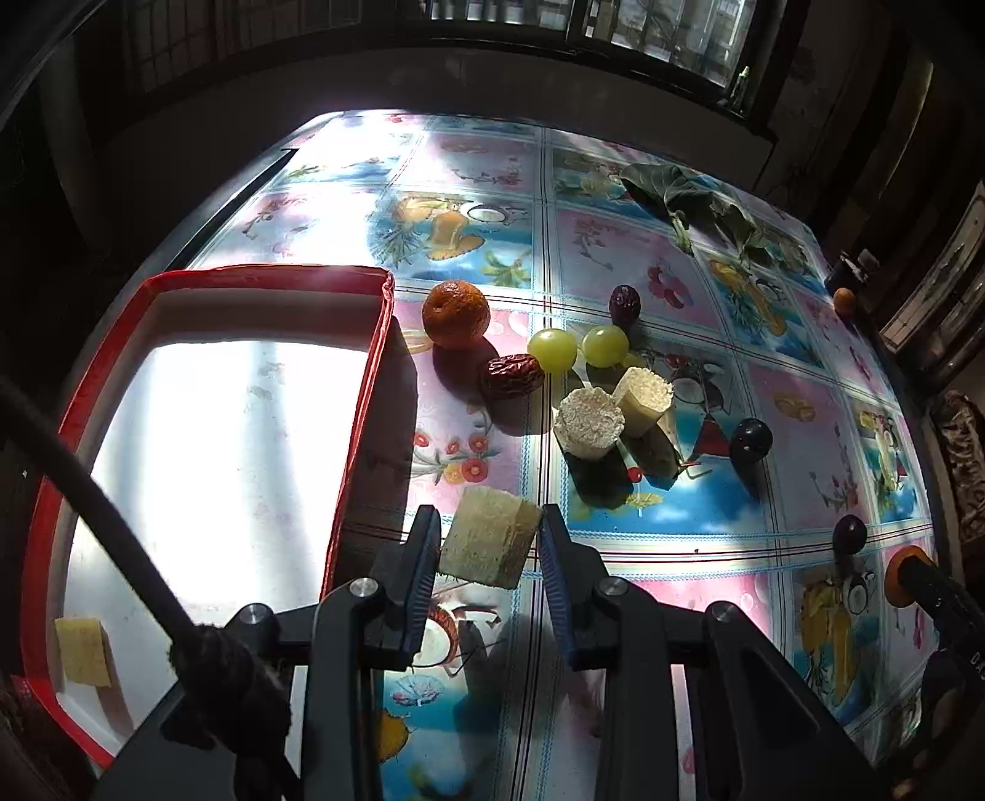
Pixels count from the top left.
<question>Looking at the picture, would you say the red-rimmed white tray seen at [217, 410] is left or right of the wrinkled red date seen at [508, 376]?</question>
<answer>left</answer>
<question>Quick check: is the wrinkled red date seen at [508, 376] more than 0.01 m wide?</question>
<answer>Yes.</answer>
